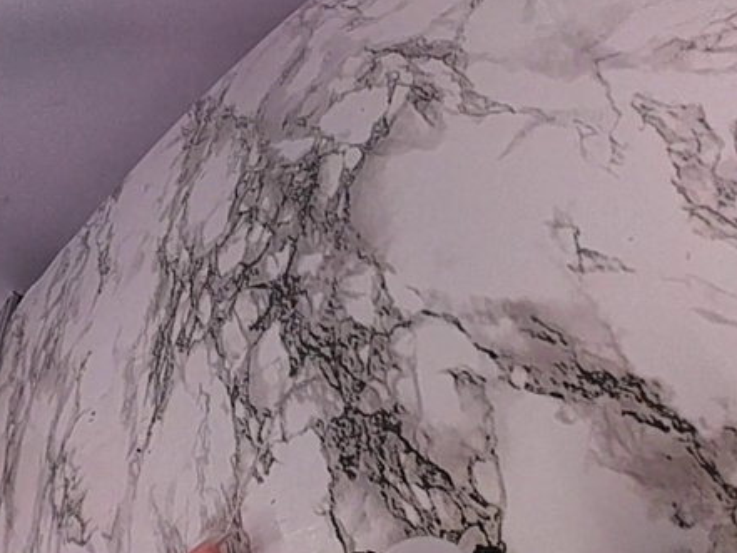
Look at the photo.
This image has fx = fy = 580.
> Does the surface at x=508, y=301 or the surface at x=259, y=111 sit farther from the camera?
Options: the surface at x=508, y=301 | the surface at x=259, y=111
the surface at x=259, y=111
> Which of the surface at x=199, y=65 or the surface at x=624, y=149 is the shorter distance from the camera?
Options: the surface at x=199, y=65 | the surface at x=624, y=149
the surface at x=624, y=149
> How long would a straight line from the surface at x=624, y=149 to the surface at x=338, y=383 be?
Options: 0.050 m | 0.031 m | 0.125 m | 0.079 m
0.125 m
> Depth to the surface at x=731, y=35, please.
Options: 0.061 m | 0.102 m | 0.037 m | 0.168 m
0.168 m
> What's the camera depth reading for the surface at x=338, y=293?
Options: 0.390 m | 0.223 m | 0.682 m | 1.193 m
0.223 m
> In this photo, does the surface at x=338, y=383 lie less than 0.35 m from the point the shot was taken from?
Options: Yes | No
Yes
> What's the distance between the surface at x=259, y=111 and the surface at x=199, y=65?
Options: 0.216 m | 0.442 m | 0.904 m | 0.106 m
0.216 m
